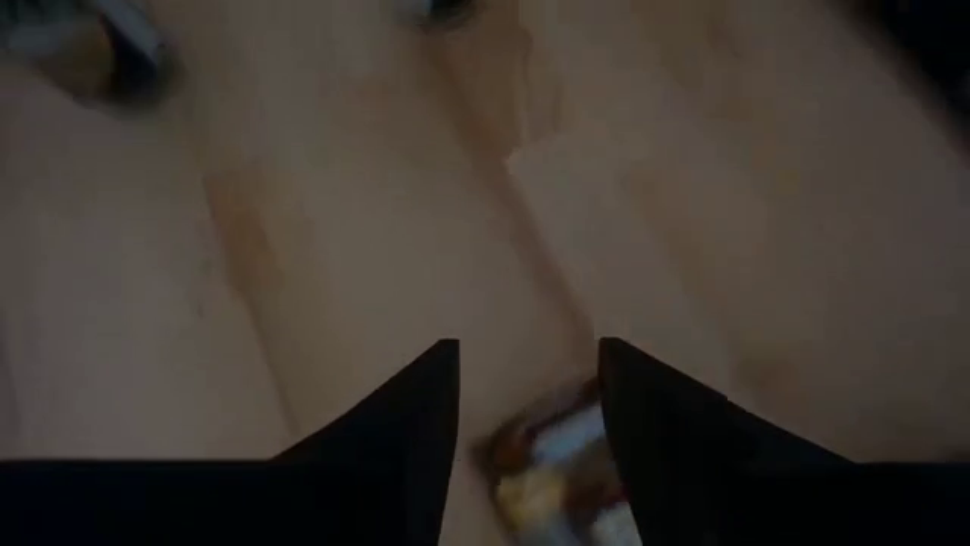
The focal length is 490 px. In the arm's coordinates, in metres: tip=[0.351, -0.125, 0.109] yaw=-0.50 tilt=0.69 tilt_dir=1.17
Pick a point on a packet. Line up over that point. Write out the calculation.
Packet: pixel (553, 454)
Where the gripper would land: (532, 404)
Offset right in the picture ≈ 0.008 m
Offset up in the picture ≈ -0.019 m
Picture right, in the arm's axes = (cos(yaw), sin(yaw)) = (cos(-0.50), sin(-0.50)) = (0.878, -0.479)
Picture up, in the arm's axes = (-sin(yaw), cos(yaw)) = (0.479, 0.878)
Move = offset right * picture right + offset up * picture up = 0.008 * (0.878, -0.479) + (-0.019) * (0.479, 0.878) = (-0.002, -0.021) m
Target = tip + move = (0.351, -0.125) + (-0.002, -0.021) = (0.349, -0.146) m
Length of the move = sqrt((-0.002)^2 + (-0.021)^2) = 0.021 m
Already lined up (within 0.02 m)? 0.021 >= 0.02, so no
